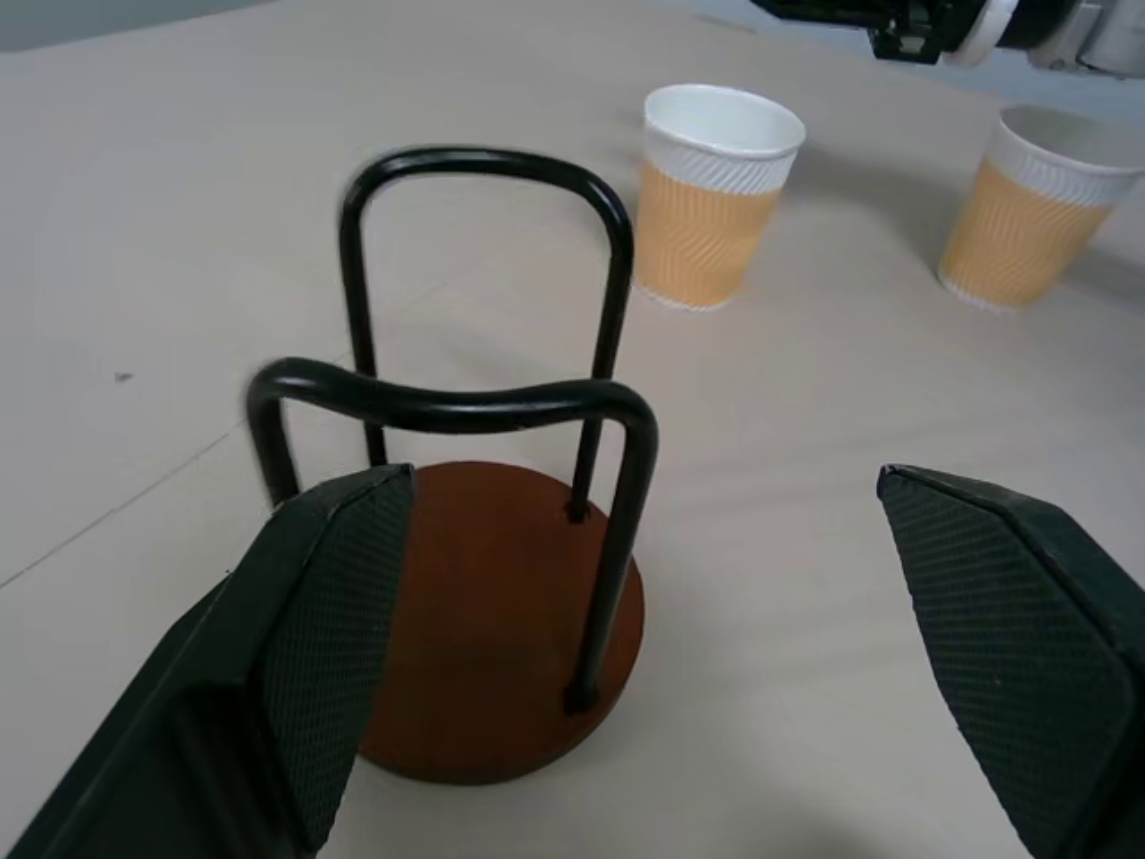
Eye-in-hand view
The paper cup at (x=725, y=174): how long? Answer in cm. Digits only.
10.2
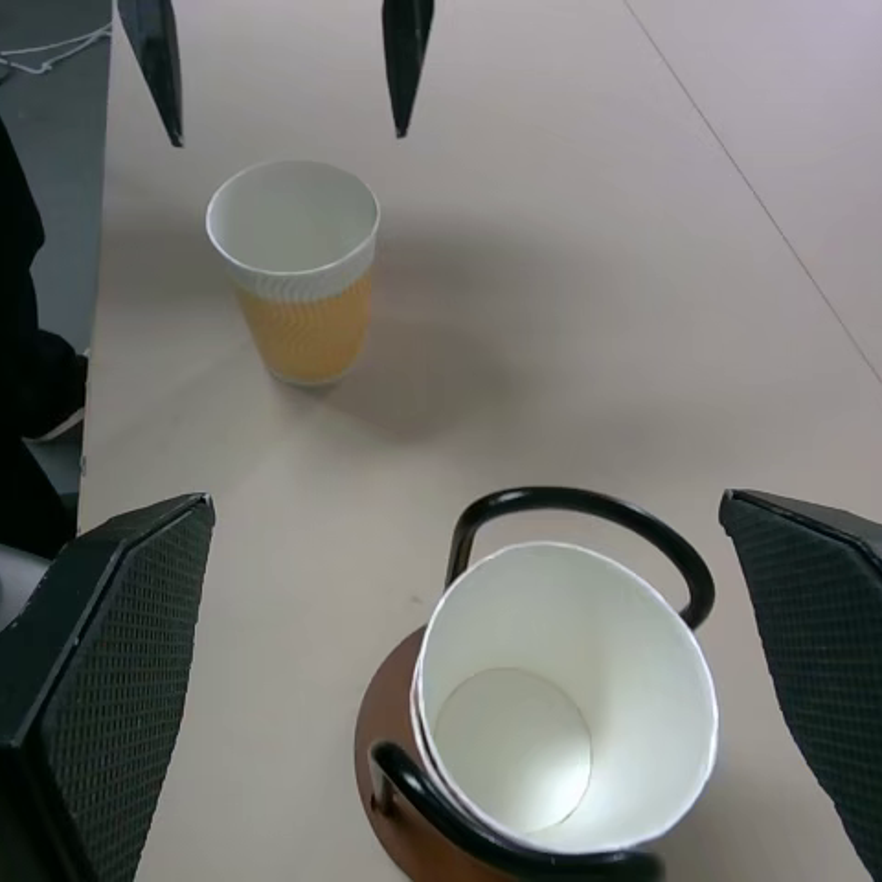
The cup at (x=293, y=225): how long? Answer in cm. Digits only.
9.6
